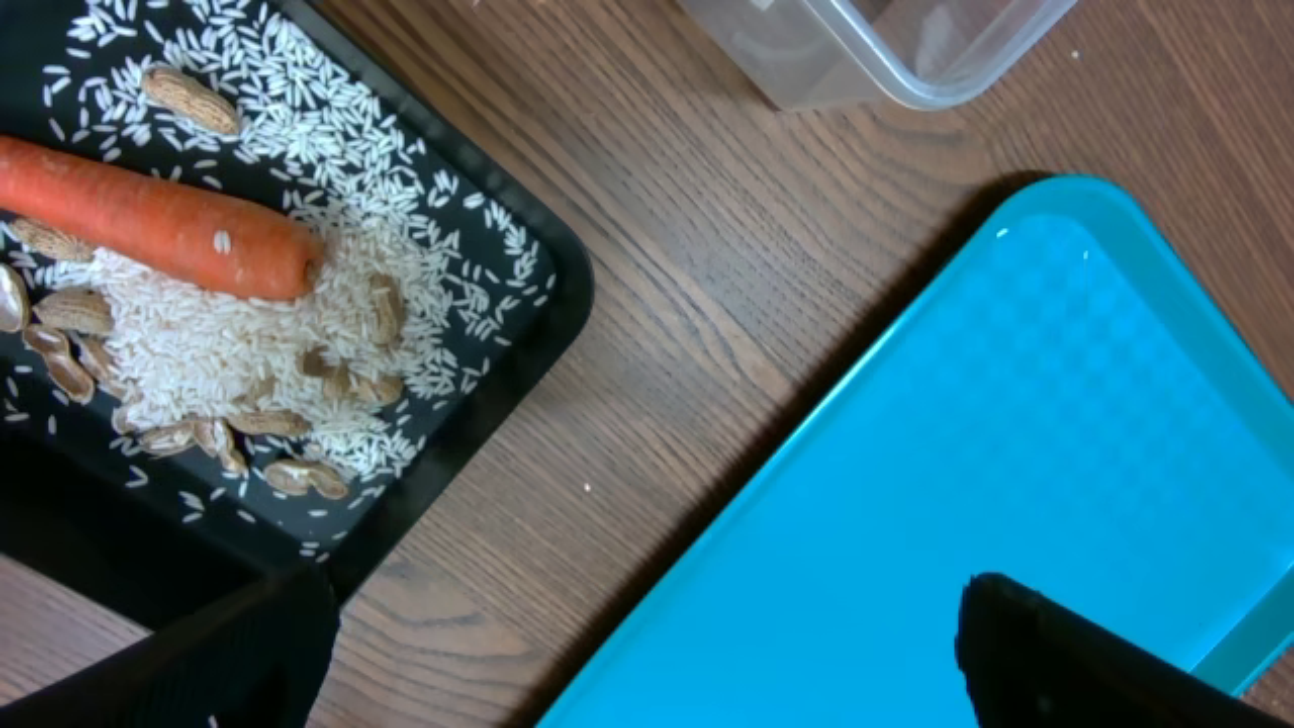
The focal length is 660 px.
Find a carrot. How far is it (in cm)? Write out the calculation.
Pixel: (168, 223)
Edge pixels: (143, 261), (164, 180)
Apparent span = √((164 − 143)² + (261 − 180)²) = 84 px
Physical span ≈ 2.6 cm
Depth = focal length × physical span ÷ apparent span = 660 × 2.6 ÷ 84 = 20.4 cm
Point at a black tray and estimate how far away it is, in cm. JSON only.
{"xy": [96, 532], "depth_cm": 22.2}
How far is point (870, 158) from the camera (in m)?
0.26
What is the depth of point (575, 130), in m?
0.24
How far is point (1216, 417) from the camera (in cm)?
32.0
